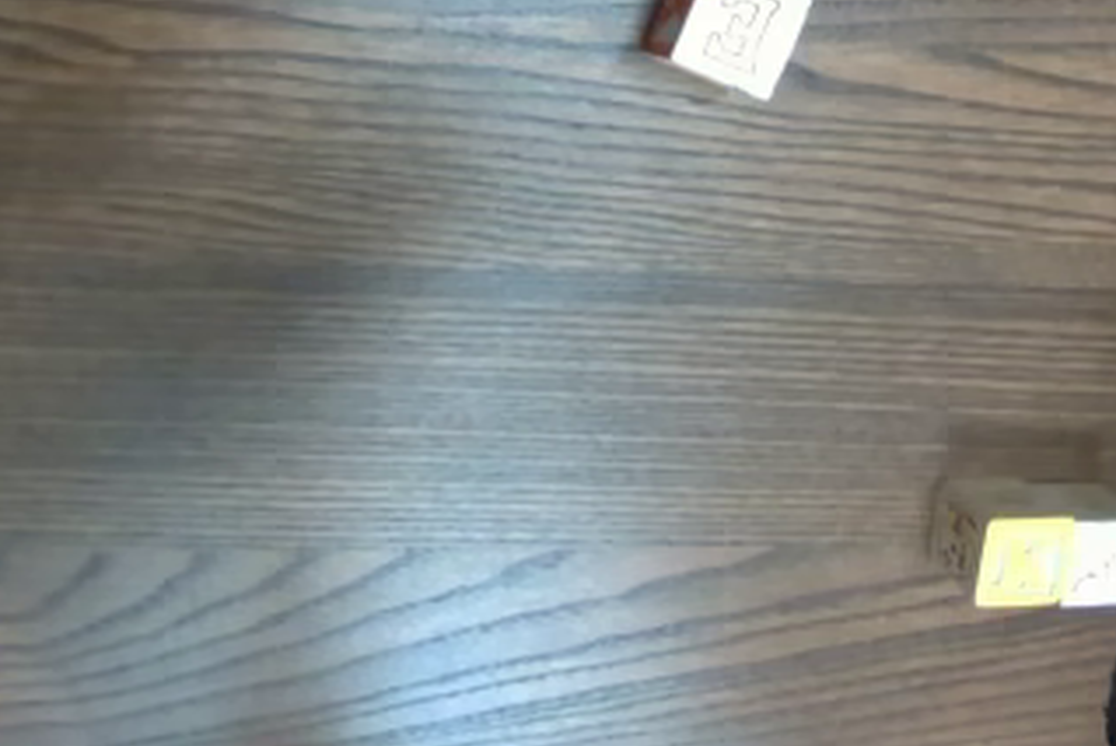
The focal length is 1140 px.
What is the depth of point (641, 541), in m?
0.367
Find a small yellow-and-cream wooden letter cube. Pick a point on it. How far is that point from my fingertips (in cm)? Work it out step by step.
Where the fingertips would meet: pixel (493, 650), depth ≈ 9.5 cm
Small yellow-and-cream wooden letter cube: pixel (1047, 544), depth ≈ 35.2 cm
Forward = object depth - fingertip depth = 35.2 - 9.5 = 25.7 cm
Right of the fingertips ≈ 17.0 cm
Down from the fingertips ≈ 5.9 cm
Straight-line distance = √(forward² + right² + down²) = √(25.7² + 17.0² + 5.9²) = 31.4 cm
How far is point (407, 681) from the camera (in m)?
0.367
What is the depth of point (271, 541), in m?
0.349
